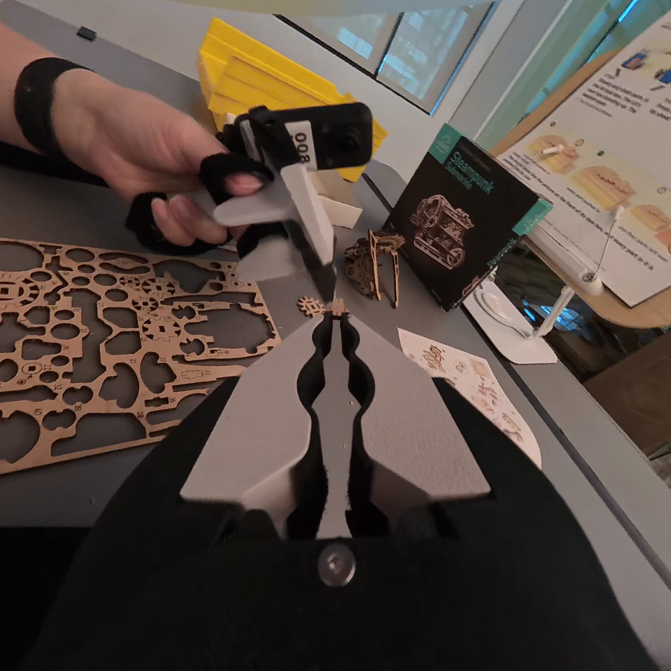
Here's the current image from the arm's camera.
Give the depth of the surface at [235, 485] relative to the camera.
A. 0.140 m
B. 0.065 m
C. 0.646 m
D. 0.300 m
B.
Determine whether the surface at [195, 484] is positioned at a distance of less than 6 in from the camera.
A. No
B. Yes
B.
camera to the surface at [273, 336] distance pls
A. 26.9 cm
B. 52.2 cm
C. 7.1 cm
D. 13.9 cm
A.
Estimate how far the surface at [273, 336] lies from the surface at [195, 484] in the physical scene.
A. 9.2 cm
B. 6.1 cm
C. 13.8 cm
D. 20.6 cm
D.
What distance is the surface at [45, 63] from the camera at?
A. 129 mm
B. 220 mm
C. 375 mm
B.
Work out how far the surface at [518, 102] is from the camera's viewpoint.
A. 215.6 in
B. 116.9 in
B.
